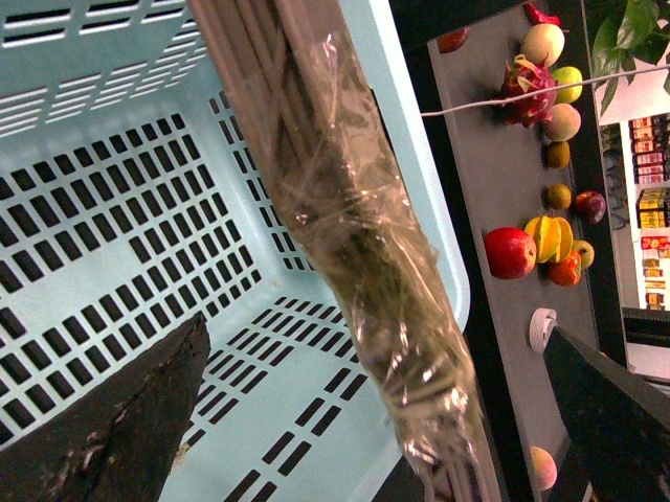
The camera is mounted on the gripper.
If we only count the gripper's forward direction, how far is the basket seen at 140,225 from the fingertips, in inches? 9 inches
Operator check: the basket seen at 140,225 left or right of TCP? left
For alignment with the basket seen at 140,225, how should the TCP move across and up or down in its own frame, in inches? left by 7 inches, down by 3 inches
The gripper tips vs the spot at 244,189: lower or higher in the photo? lower
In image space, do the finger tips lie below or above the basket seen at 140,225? below
